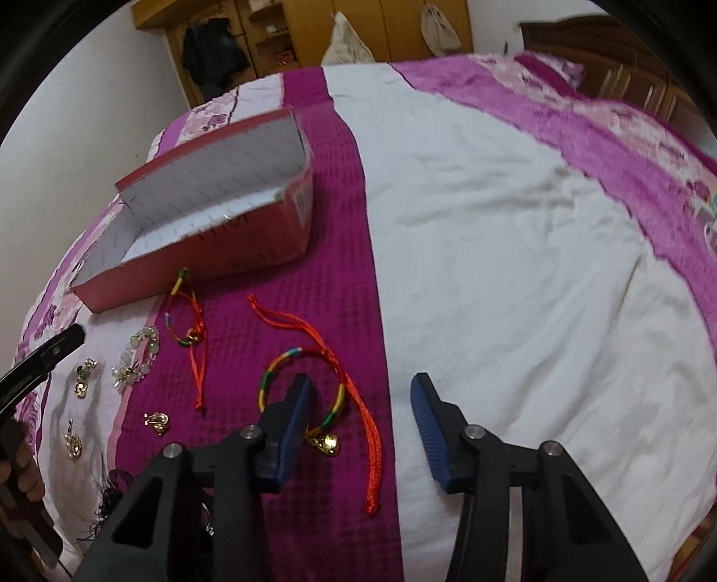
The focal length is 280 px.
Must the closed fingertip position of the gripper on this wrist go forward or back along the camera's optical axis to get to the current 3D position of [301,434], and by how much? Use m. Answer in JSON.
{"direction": "back", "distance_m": 0.039}

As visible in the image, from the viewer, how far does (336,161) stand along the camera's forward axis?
0.281m

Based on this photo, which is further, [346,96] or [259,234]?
[346,96]

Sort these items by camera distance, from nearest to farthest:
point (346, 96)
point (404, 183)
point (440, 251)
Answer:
point (440, 251)
point (404, 183)
point (346, 96)

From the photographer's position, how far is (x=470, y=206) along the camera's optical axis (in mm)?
187

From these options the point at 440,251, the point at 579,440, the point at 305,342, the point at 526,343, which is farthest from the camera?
the point at 440,251

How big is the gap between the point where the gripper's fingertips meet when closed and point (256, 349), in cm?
6.1

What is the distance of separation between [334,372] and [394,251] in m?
0.086

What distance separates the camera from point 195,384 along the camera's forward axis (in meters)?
0.135

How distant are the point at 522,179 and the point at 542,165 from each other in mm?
63

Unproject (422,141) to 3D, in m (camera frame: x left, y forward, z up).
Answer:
(-0.079, 0.287, 0.210)

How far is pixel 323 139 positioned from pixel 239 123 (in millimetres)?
160

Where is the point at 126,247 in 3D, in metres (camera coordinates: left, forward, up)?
(0.316, 0.266, 0.086)

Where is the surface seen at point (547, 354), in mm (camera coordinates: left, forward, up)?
(-91, 109, -21)

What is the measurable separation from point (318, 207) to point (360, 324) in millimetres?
132

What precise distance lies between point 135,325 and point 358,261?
0.643 feet

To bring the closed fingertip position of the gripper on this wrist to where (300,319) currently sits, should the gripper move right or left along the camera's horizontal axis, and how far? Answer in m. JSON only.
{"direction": "left", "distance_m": 0.032}

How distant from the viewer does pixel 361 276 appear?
16.3cm

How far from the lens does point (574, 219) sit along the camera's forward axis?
0.553 ft

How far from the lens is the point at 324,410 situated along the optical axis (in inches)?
4.59

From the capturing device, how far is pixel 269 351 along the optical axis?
0.464ft

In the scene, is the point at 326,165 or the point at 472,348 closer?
the point at 472,348

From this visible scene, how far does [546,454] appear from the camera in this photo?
6.1 centimetres

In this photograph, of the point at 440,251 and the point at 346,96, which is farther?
the point at 346,96

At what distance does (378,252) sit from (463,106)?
0.511m

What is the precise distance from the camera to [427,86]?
2.218 ft

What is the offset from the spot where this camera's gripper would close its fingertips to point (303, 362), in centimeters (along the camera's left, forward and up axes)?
(2.9, 0.4, 1.1)
